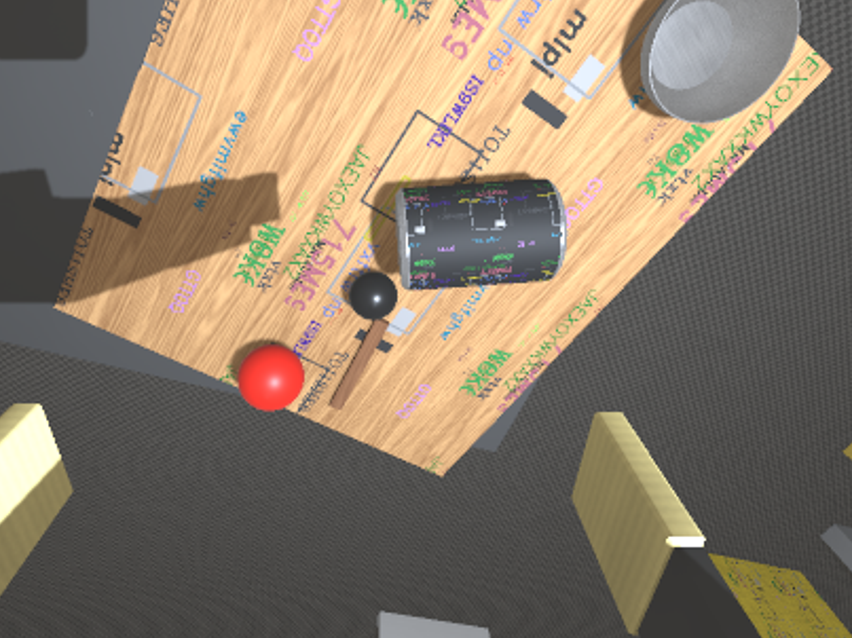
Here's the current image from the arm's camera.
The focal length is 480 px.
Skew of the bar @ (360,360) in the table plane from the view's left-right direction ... 62 degrees
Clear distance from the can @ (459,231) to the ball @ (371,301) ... 1.2 centimeters
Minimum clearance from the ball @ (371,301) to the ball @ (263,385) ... 6.8 centimeters
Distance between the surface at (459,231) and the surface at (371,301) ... 9.5 centimeters
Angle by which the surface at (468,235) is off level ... 23 degrees
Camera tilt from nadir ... 32 degrees
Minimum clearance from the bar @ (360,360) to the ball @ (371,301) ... 1.5 centimeters
